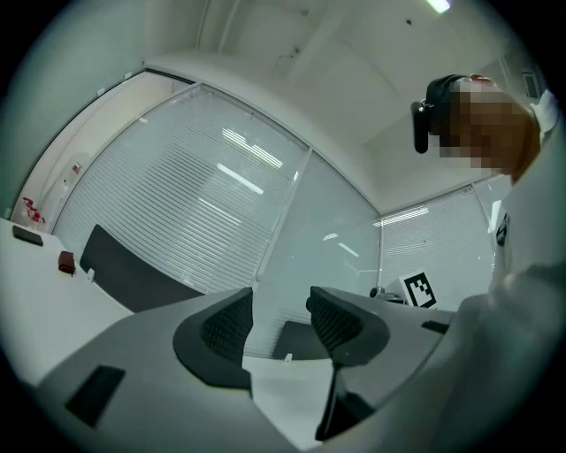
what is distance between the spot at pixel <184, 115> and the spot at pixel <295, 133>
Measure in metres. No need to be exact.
Just about 0.93 m.
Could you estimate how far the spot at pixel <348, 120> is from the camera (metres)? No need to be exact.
The spot at pixel <348, 120> sits about 1.39 m away.
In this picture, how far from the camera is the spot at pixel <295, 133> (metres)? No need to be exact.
The camera is 1.09 m from the spot at pixel <295, 133>.
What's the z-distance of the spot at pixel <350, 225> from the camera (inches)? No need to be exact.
Approximately 46 in.
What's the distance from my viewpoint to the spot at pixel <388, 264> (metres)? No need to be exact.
I'd say 1.21 m.
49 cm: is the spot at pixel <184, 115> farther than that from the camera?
yes
